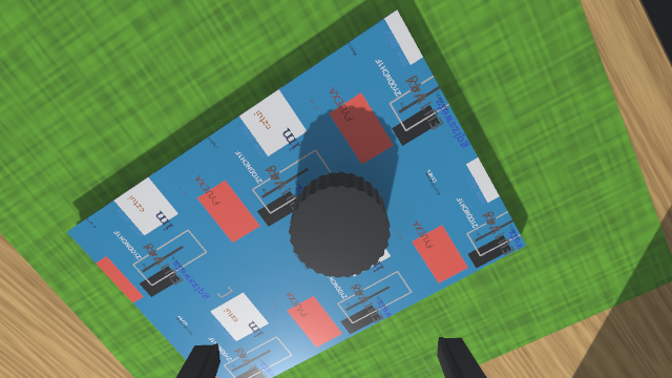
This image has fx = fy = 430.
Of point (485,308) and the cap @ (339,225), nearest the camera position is the cap @ (339,225).
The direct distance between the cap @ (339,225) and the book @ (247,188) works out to 0.055 metres.
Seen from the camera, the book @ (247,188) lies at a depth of 0.228 metres.
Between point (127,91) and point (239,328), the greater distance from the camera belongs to point (239,328).
